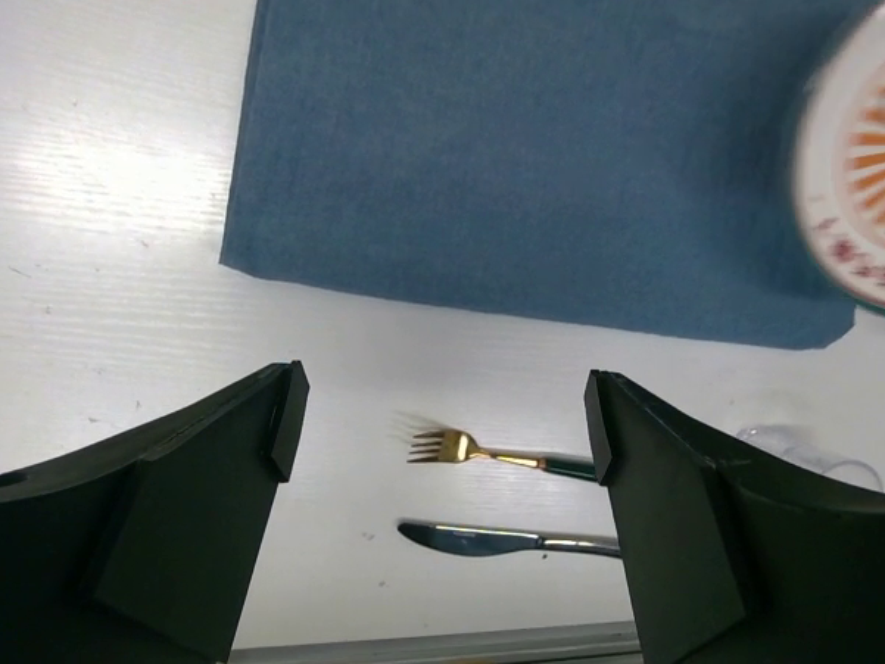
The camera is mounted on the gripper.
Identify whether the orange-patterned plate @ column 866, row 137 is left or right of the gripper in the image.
right
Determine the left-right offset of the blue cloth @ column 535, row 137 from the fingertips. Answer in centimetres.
right by 5.0 centimetres
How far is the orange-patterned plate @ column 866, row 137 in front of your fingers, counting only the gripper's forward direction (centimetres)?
18.7 centimetres
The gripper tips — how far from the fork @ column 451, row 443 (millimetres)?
268 millimetres
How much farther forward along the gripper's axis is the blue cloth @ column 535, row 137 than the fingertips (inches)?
9.8 inches
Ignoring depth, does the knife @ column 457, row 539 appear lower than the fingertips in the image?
yes
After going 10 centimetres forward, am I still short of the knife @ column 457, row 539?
no
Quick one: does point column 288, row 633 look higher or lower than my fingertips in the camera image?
lower
